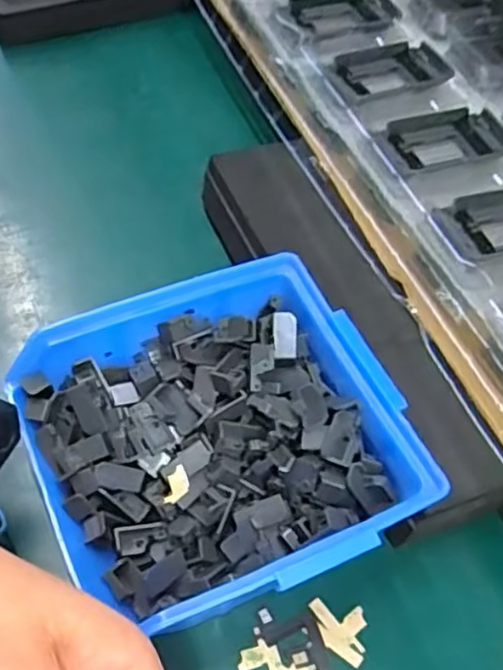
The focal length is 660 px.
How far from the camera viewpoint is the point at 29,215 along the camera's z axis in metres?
0.372

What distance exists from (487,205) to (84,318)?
20.3cm

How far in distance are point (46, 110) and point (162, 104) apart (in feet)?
0.245

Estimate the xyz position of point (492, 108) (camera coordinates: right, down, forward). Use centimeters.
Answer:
(13.0, -12.2, 38.4)

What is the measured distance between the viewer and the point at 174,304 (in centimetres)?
27.3

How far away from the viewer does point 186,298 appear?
27.4 centimetres

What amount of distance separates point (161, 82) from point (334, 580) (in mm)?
338

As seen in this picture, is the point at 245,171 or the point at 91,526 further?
the point at 245,171

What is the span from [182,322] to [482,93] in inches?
9.05

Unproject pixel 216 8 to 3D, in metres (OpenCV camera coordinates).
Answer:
(-0.024, -0.205, 0.438)

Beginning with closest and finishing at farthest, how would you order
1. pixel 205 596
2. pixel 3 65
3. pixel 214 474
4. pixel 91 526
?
pixel 205 596
pixel 91 526
pixel 214 474
pixel 3 65

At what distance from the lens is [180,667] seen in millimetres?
244

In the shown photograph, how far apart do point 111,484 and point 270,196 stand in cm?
17.9

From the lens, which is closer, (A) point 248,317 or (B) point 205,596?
(B) point 205,596

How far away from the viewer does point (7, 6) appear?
444mm

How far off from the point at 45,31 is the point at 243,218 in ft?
0.761

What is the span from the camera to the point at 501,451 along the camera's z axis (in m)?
0.282

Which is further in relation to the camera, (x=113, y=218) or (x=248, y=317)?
(x=113, y=218)

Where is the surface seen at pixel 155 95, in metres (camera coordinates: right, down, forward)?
(-0.064, -0.155, 0.442)

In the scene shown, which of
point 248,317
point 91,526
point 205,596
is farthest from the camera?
point 248,317

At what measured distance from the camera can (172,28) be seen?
483mm

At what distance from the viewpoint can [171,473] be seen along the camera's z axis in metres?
0.258

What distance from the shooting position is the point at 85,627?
0.157 m
